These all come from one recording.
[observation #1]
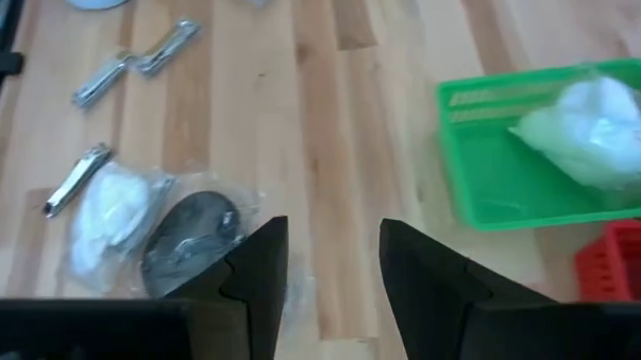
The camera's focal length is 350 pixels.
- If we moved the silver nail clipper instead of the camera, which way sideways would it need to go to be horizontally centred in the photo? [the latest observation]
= right
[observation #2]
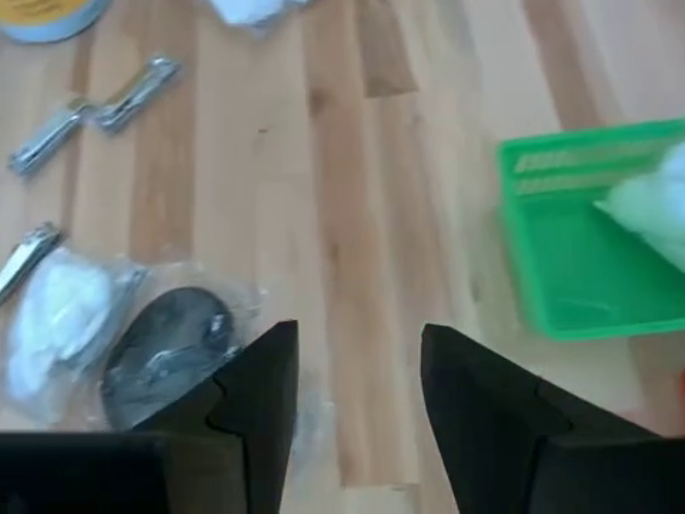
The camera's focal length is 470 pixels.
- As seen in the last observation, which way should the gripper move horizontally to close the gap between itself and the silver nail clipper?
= left
